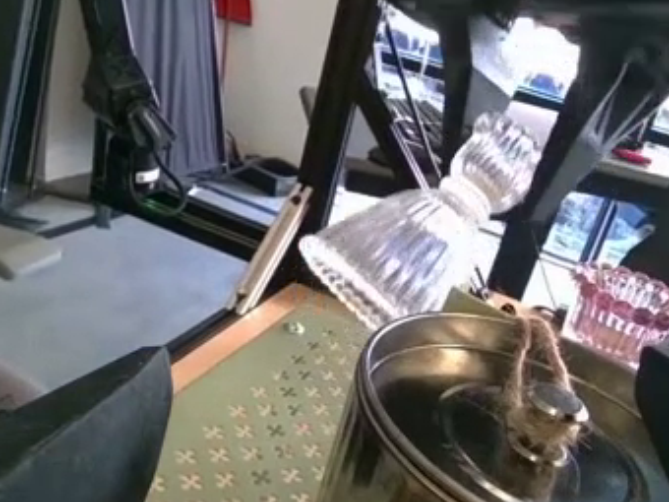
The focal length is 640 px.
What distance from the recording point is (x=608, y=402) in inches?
5.30

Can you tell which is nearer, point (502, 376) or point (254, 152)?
point (502, 376)

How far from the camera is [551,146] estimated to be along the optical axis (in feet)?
0.788

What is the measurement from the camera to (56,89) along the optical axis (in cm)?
260.6

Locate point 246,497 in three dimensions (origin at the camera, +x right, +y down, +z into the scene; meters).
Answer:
(-0.056, 0.159, 0.411)

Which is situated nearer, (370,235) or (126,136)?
(370,235)

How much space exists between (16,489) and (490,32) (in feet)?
0.847

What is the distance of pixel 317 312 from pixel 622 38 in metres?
0.476

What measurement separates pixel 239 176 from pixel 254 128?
0.310m

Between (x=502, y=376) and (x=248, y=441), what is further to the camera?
(x=248, y=441)

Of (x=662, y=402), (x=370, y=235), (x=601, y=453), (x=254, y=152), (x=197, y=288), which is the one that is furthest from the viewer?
(x=254, y=152)

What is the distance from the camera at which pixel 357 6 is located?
597mm

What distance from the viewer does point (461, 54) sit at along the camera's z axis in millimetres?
269

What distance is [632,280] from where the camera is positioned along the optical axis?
21.3cm

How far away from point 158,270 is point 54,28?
3.342 feet

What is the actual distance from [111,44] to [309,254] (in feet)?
1.801

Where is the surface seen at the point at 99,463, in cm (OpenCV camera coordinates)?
(-3.0, 2.7, 8.2)

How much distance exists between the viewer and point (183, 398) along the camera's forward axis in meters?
0.489

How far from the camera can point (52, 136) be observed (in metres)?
2.674

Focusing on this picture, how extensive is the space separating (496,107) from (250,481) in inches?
11.38

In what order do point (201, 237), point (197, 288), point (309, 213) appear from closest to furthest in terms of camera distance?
point (309, 213)
point (201, 237)
point (197, 288)

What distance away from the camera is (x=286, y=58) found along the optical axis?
3.397m

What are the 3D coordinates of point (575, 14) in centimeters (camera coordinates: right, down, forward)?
(9.2, -9.0, 24.0)
